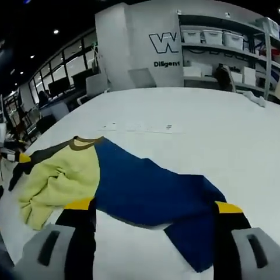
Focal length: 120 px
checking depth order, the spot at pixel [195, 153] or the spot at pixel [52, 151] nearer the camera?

spot at pixel [195, 153]

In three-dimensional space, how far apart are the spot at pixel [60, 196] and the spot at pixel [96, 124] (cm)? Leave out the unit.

34.5

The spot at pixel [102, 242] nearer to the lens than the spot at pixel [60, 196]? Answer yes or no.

Yes.

